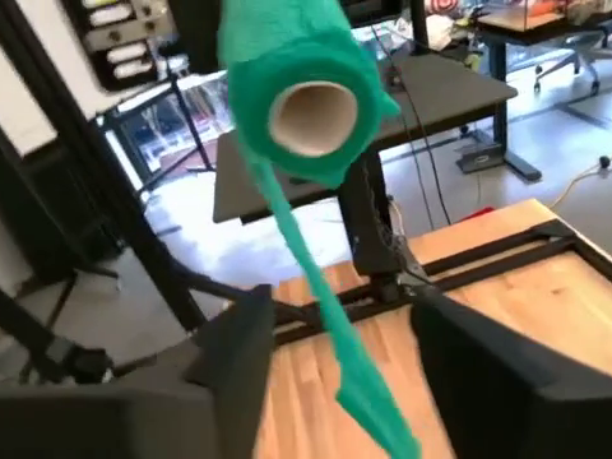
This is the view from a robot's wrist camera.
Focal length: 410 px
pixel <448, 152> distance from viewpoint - 2717 mm
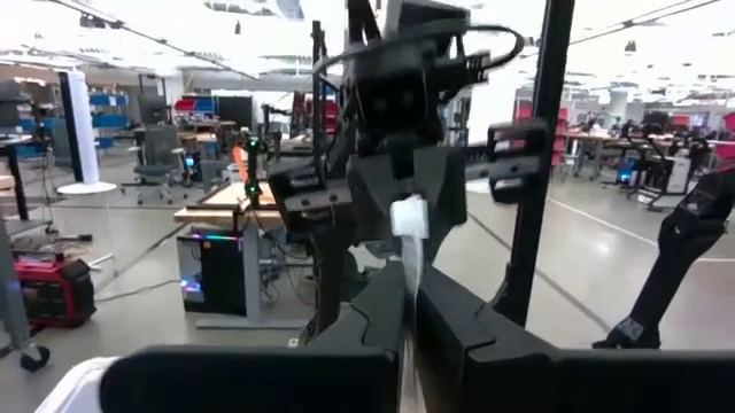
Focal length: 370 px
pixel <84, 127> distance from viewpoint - 2920 mm
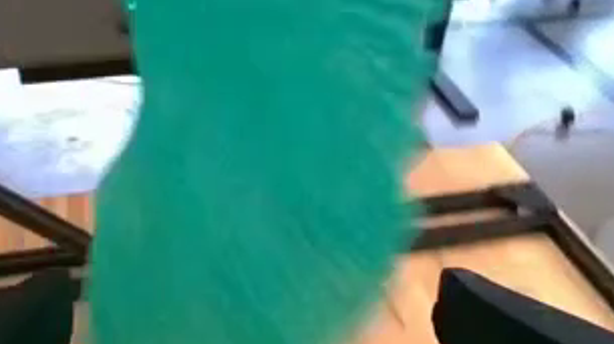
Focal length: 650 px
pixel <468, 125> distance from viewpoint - 2452 mm
